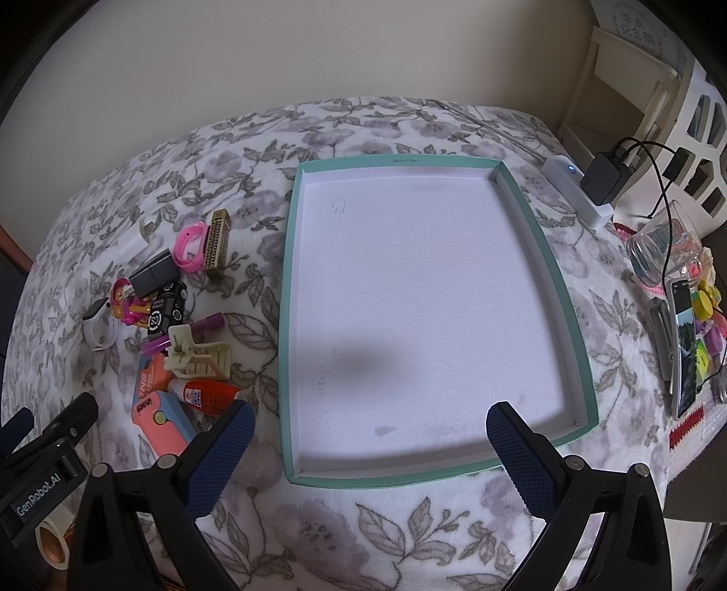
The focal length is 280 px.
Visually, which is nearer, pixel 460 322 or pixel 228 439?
pixel 228 439

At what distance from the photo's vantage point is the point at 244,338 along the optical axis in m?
0.219

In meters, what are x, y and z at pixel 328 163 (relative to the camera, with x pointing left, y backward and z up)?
(0.042, -0.262, 0.166)

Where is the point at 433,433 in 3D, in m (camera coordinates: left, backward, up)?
(-0.046, -0.184, -0.081)

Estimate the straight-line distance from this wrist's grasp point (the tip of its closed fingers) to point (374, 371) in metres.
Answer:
0.074

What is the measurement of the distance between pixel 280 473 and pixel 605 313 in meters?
0.338

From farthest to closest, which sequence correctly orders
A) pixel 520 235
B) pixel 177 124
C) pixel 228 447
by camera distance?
1. pixel 177 124
2. pixel 520 235
3. pixel 228 447

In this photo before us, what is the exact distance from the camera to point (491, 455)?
0.170 m

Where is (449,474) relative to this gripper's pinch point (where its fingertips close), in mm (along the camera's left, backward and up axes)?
(-49, -19, -58)

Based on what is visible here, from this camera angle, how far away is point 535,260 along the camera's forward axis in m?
0.237

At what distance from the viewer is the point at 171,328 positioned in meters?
0.174

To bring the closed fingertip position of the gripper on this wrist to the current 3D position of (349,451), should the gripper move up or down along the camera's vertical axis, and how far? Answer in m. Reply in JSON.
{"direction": "down", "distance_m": 0.055}

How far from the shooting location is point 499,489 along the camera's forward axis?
16.5 cm

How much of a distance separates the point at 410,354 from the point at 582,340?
147 millimetres

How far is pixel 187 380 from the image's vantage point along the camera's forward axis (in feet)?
0.608

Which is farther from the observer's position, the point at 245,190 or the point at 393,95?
the point at 393,95

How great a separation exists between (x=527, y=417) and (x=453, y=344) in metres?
0.086

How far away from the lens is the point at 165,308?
0.673 ft

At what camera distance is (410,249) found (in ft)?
0.799

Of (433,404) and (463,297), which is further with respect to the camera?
(463,297)

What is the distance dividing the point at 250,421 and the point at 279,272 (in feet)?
0.552

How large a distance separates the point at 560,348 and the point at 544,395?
0.047 m

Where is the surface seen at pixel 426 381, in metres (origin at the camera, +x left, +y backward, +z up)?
(-0.043, -0.199, -0.045)

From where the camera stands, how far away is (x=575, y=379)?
0.616ft

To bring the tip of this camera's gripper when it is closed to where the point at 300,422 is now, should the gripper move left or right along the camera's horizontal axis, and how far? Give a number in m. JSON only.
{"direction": "left", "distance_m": 0.051}

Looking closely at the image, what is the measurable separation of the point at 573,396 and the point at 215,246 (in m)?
0.354

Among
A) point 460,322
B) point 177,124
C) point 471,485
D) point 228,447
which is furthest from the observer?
point 177,124
